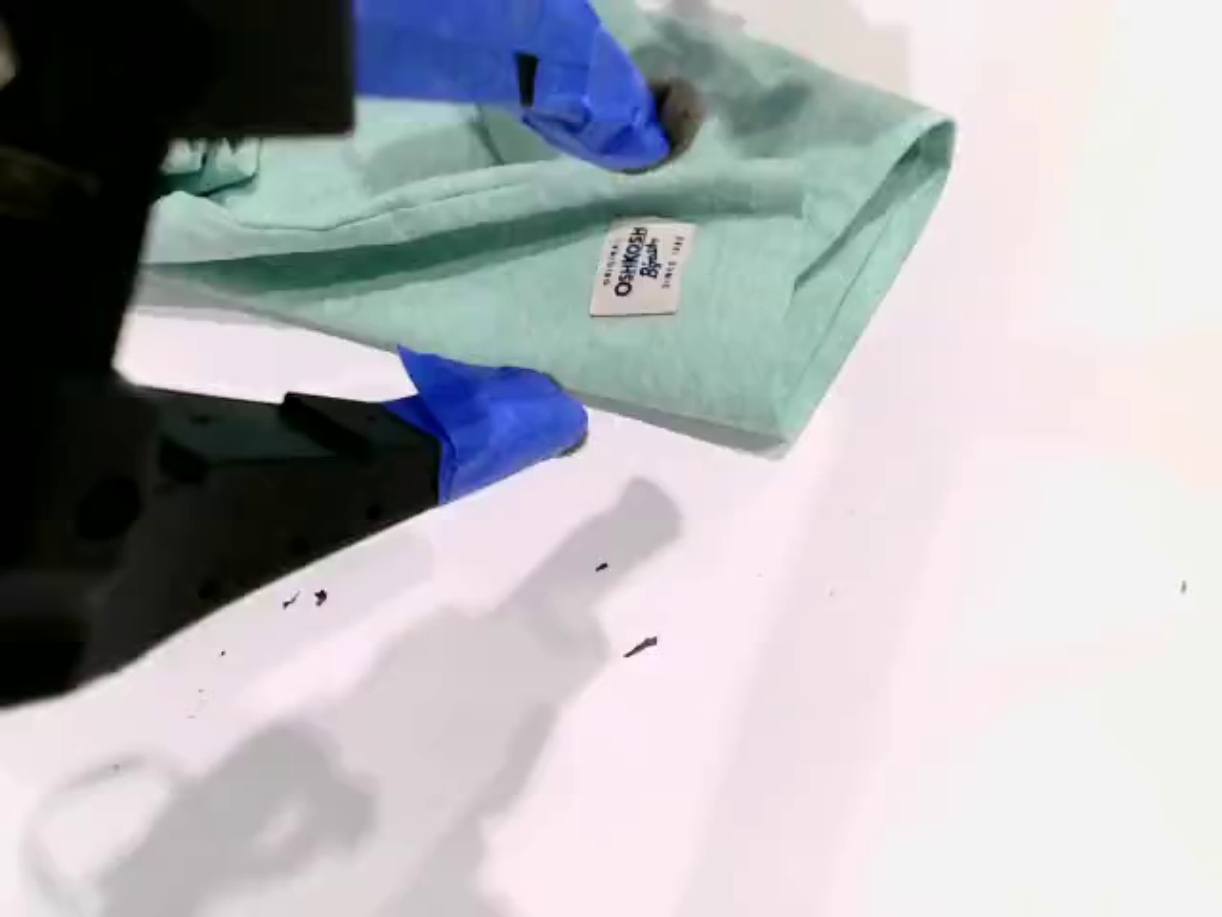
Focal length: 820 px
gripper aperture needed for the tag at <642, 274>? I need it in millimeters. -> 18 mm
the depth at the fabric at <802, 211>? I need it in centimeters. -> 16.5 cm
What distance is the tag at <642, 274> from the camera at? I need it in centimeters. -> 16.7 cm
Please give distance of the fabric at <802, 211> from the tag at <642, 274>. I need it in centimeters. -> 3.5 cm
